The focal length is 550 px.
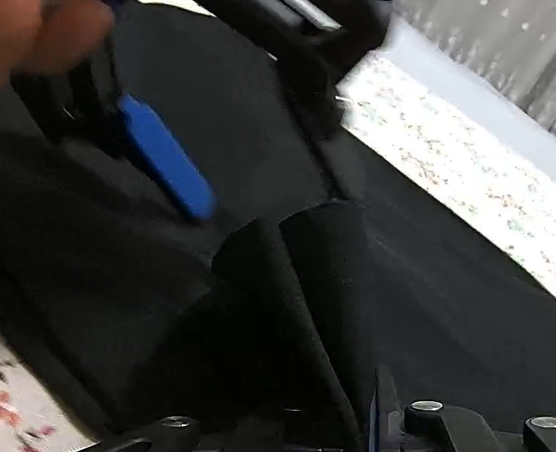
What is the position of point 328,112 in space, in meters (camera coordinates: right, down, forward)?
(0.012, -0.029, 0.139)

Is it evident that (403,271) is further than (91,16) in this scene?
Yes

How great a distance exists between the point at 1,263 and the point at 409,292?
170 mm

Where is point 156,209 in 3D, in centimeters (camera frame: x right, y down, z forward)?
(-4.5, -0.6, 20.0)

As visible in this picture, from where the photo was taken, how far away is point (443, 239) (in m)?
0.310

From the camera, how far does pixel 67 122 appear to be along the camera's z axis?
0.555ft

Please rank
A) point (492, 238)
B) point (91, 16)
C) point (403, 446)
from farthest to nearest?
point (492, 238), point (91, 16), point (403, 446)

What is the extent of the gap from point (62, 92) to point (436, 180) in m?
0.310

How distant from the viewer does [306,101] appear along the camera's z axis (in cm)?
13.9

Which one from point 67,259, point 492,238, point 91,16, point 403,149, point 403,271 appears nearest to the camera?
point 91,16

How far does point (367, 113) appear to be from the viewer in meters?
0.468

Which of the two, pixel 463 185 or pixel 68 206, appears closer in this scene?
pixel 68 206

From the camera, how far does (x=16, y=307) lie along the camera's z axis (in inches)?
5.53

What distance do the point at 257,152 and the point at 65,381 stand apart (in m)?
0.172

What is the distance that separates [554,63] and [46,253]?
2367 millimetres

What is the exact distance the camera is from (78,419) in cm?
12.7

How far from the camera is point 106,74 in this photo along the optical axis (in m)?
0.157

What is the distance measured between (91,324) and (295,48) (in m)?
0.092

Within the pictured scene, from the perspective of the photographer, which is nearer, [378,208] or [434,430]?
[434,430]

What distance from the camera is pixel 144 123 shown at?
0.565 ft

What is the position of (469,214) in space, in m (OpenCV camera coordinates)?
(0.137, -0.009, 0.380)

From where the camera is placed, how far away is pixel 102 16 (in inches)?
5.11

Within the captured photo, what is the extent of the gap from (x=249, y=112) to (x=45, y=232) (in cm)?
17.0
